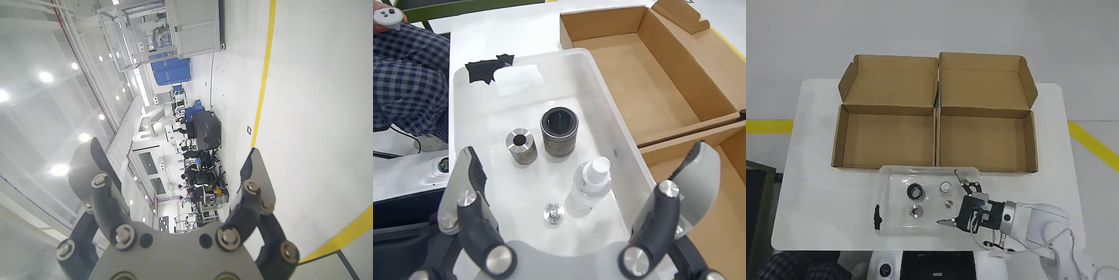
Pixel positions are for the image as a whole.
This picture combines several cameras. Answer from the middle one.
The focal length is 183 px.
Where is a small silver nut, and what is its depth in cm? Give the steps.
Pixel: (553, 214)
Opposite edges: (552, 225), (555, 203)
Apparent size = √((555 - 552)² + (225 - 203)²) = 22 px
Physical size ≈ 2.5 cm
Depth = focal length · physical size / apparent size = 183 · 2.5 / 22 = 20.8 cm
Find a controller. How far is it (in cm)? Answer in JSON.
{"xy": [382, 16], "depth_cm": 43.0}
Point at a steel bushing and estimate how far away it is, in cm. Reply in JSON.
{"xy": [521, 145], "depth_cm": 25.0}
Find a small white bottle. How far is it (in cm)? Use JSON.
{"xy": [592, 181], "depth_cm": 16.1}
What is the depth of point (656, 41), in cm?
40.9
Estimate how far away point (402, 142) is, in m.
0.730
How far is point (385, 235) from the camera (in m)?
0.466
